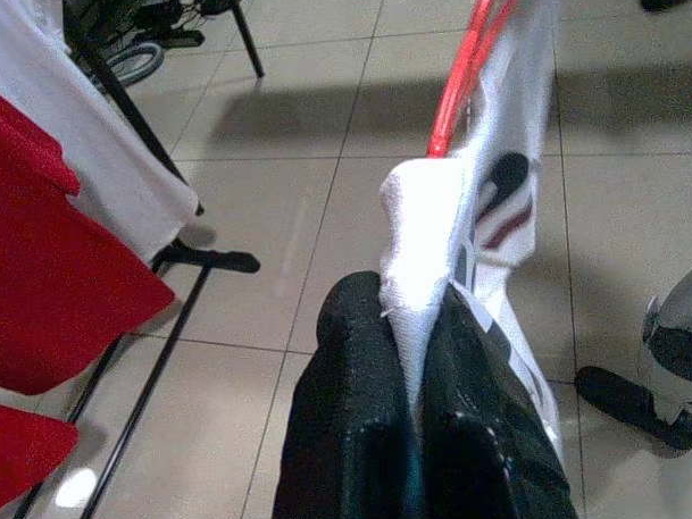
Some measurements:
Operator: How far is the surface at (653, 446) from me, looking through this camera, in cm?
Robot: Around 72.3 cm.
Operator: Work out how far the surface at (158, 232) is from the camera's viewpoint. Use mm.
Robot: Around 938 mm.
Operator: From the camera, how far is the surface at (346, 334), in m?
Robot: Around 0.068 m.
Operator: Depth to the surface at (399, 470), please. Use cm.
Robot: Around 6.0 cm.
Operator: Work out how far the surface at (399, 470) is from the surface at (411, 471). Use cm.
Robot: Around 0.3 cm.
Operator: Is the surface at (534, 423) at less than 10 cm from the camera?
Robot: Yes.
